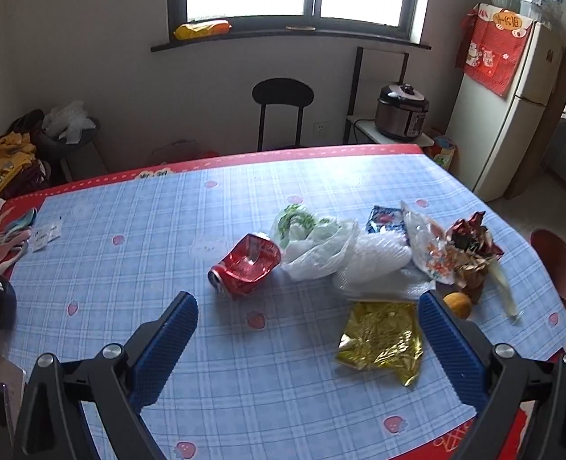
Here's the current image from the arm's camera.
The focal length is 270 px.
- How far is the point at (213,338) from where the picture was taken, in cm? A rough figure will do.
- 34 cm
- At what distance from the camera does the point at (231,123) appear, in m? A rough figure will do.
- 1.34 m
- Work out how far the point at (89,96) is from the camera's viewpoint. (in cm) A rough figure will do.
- 93 cm
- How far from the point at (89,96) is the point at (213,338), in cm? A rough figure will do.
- 127 cm
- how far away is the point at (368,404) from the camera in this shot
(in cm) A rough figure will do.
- 28 cm
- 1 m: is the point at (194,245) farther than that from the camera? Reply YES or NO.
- NO
